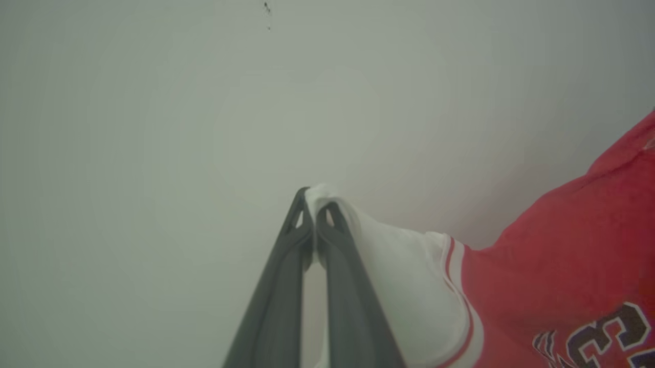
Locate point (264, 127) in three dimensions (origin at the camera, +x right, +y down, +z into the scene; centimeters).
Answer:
(-7.3, -5.5, 28.8)

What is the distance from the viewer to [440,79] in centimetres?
28.8

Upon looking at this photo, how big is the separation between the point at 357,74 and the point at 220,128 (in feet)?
0.579

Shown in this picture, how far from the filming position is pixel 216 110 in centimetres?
31.0

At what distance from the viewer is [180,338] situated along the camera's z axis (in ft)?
0.994

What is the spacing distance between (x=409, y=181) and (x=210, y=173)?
235mm

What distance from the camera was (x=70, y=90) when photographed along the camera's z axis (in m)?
0.274

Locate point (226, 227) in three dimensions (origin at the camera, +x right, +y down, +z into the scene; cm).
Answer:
(-11.6, 6.0, 28.6)

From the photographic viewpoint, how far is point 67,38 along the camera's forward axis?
10.50 inches

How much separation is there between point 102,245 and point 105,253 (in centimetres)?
1.1

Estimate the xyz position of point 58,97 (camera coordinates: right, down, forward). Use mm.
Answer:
(-309, -89, 271)

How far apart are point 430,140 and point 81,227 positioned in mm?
416

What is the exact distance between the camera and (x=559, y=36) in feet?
0.998

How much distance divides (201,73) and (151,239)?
0.205m

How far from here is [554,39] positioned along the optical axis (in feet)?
0.997

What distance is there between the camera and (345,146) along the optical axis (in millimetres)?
287

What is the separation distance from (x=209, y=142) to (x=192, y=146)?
0.069ft

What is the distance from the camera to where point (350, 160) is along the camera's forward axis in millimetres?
290
